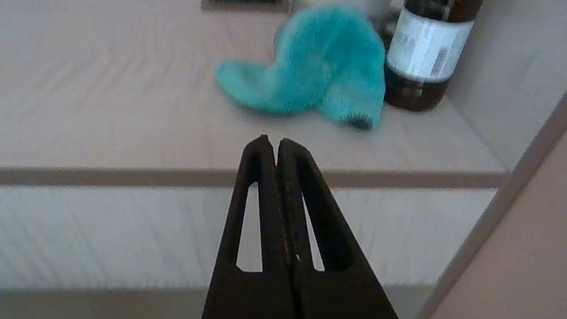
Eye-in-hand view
What's the z-distance of the surface at (x=258, y=11) from the camera? Round it.
=> Estimated at 59 centimetres.
Which is nearer to us in this shot, the surface at (x=262, y=51) or the surface at (x=378, y=179)?
=> Looks like the surface at (x=378, y=179).
Please tell me the depth of the surface at (x=202, y=108) as seen from the camera. Round it.
=> Estimated at 38 centimetres.
40 centimetres — is the surface at (x=154, y=185) closer than that to the camera?
=> yes
Please tell me the depth of the surface at (x=170, y=37) as seen from the camera. Round it.
=> Roughly 49 centimetres from the viewpoint.
What is the distance between the camera and the surface at (x=430, y=248)? Round it.
=> About 41 centimetres.
Measure the surface at (x=262, y=51) to the surface at (x=170, y=37), straight line. Round it.
=> It's about 12 centimetres.
